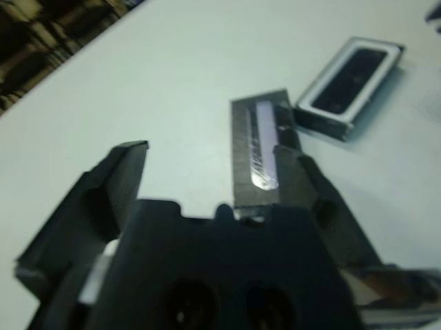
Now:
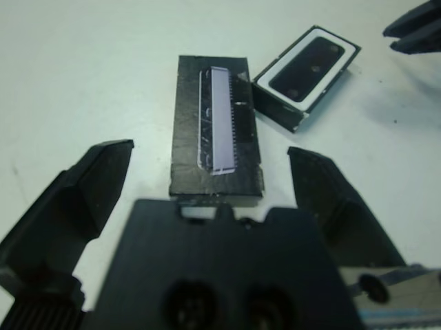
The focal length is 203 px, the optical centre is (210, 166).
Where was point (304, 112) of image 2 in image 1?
[348, 123]
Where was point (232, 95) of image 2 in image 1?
[276, 122]
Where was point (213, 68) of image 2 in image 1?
[257, 103]
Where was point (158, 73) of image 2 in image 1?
[217, 115]
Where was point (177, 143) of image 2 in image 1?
[235, 168]
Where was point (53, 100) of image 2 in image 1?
[150, 149]
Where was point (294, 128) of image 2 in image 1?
[343, 138]
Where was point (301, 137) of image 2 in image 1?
[353, 144]
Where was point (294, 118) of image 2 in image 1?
[340, 129]
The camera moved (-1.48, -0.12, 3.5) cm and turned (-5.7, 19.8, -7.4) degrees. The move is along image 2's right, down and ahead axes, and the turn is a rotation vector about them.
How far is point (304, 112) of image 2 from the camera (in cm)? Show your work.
In image 1: (348, 123)
Lens distortion: small
With the camera's turn undone = (348, 123) rotated by (5.7, -19.8, 7.4) degrees = (269, 121)
Shift in x = 269 - 304 = -35 px
Pixels from centre = 269 - 210 = 59 px
Depth = (focal length × move right - pixels from centre × move ahead) / shift = (203 × (-1.48) - 59 × 3.5) / (-35) = (-300.44 - 206.5) / (-35) = -506.94 / (-35) = 14.5 cm
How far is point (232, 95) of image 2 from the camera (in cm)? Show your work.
In image 1: (276, 122)
Lens distortion: small
With the camera's turn undone = (276, 122) rotated by (5.7, -19.8, 7.4) degrees = (211, 107)
Shift in x = 211 - 232 = -21 px
Pixels from centre = 211 - 210 = 1 px
Depth = (focal length × move right - pixels from centre × move ahead) / shift = (203 × (-1.48) - 1 × 3.5) / (-21) = (-300.44 - 3.5) / (-21) = -303.94 / (-21) = 14.5 cm
